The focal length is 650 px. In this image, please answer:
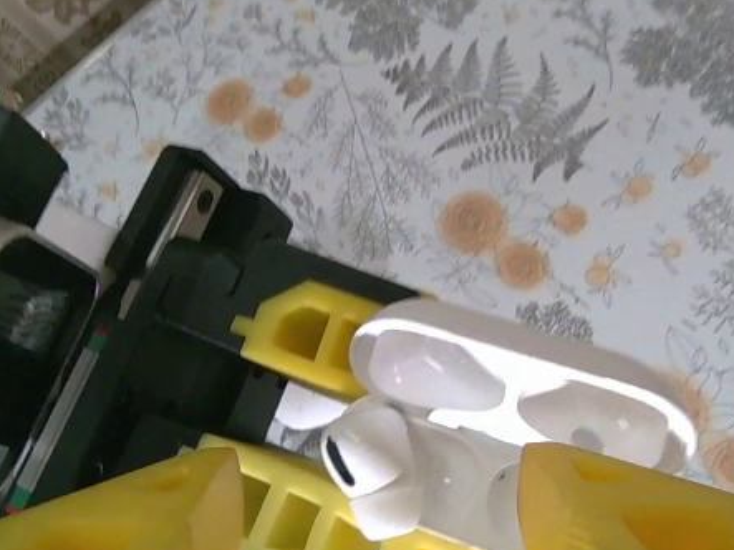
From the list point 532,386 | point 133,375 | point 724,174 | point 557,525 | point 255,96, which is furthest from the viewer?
point 255,96

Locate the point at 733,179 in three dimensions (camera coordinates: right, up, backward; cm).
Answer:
(20.8, 5.4, -36.1)

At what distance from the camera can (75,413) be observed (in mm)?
135

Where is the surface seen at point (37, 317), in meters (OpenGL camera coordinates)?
(-0.052, -0.007, -0.103)

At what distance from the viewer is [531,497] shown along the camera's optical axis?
0.089 m

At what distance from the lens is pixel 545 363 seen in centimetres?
10.8

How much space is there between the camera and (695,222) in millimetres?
358

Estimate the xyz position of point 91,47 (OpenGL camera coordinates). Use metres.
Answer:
(-0.272, 0.225, -0.625)

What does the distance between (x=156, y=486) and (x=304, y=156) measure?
1.261ft

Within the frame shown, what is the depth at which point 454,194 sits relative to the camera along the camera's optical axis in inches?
15.99

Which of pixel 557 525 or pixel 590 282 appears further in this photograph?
pixel 590 282

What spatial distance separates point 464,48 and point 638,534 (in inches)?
16.39

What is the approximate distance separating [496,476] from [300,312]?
5.0 centimetres

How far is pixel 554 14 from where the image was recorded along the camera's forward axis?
0.433 metres

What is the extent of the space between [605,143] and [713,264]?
95 mm

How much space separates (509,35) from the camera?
1.433 feet

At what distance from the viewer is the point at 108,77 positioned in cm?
53.4

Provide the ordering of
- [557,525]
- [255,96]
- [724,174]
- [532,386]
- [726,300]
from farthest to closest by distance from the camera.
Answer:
[255,96], [724,174], [726,300], [532,386], [557,525]

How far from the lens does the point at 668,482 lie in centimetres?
7.7

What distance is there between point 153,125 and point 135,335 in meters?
0.402

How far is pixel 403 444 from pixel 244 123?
0.397m

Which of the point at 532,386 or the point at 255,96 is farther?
the point at 255,96

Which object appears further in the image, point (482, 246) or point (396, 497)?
point (482, 246)
